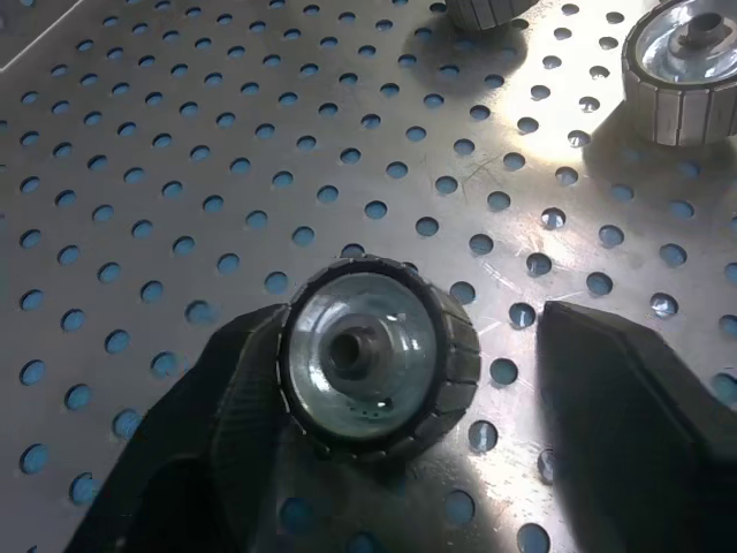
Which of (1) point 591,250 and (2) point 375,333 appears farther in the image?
(1) point 591,250

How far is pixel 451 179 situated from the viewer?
0.13 m

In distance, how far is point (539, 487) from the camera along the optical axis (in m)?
0.09

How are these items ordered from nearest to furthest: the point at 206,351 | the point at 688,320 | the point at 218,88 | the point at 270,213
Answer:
1. the point at 206,351
2. the point at 688,320
3. the point at 270,213
4. the point at 218,88

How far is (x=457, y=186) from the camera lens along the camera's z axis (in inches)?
5.10

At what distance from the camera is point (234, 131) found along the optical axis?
0.479 feet

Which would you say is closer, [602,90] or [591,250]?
[591,250]

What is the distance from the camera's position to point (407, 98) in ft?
0.48

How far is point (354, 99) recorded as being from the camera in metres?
0.15

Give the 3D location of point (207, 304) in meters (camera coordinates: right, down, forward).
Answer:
(-0.043, 0.007, 0.119)

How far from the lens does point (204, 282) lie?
12.2cm

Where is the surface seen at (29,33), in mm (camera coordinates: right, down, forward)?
(-132, -95, 173)

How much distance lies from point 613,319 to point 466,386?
0.03 m

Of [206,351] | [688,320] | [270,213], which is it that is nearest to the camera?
[206,351]

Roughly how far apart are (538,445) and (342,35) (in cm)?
14.9

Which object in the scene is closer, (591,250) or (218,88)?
(591,250)

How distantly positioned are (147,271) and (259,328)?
0.06 m

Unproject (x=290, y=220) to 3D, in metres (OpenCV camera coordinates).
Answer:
(-0.022, -0.016, 0.128)

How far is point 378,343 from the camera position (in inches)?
3.34

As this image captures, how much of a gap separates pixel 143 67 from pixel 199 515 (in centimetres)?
16.2

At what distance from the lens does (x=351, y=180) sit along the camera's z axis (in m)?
0.13

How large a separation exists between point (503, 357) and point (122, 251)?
0.11m
